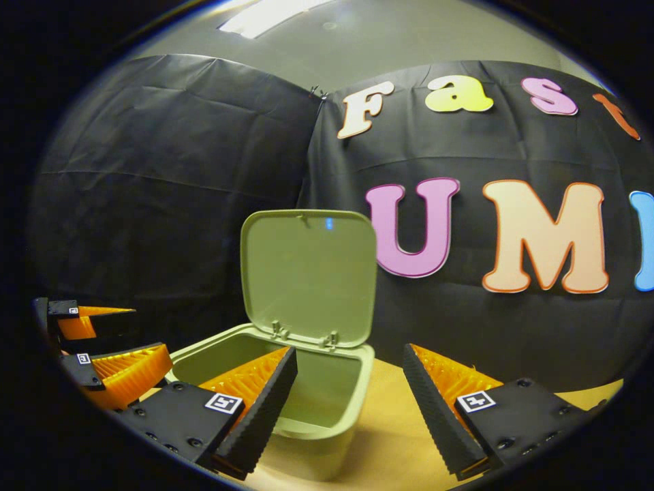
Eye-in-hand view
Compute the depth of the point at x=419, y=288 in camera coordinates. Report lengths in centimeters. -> 55.4 cm
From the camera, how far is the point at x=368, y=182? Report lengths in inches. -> 28.3 in
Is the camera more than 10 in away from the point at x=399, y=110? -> yes
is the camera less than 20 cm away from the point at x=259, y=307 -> no
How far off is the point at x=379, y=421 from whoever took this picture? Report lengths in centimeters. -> 31.6 cm
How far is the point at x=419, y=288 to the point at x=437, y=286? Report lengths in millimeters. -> 52 mm
